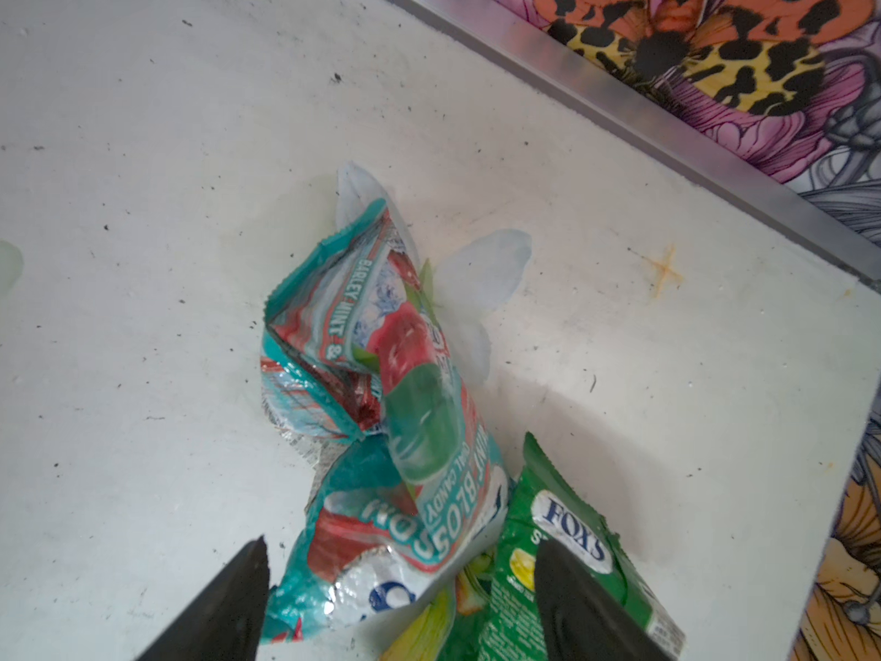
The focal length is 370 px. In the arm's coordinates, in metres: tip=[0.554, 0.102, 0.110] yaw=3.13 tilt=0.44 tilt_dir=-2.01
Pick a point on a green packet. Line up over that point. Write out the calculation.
Green packet: pixel (550, 513)
Going straight down, the gripper lands at: (384, 521)
Offset right in the image ~ 0.076 m
Offset up in the image ~ -0.018 m (measured parallel to the ground, though from here the point appears above the landing spot)
Image right, in the arm's axes = (cos(yaw), sin(yaw)) = (cos(3.13), sin(3.13)) = (-1.000, 0.012)
Image up, in the arm's axes = (-sin(yaw), cos(yaw)) = (-0.012, -1.000)
Move = offset right * image right + offset up * image up = 0.076 * (-1.000, 0.012) + (-0.018) * (-0.012, -1.000) = (-0.076, 0.019) m
Goal = tip + move = (0.554, 0.102) + (-0.076, 0.019) = (0.478, 0.121) m
Length of the move = sqrt((-0.076)**2 + 0.019**2) = 0.078 m
Lined up already (within 0.02 m)? 0.078 >= 0.02, so no
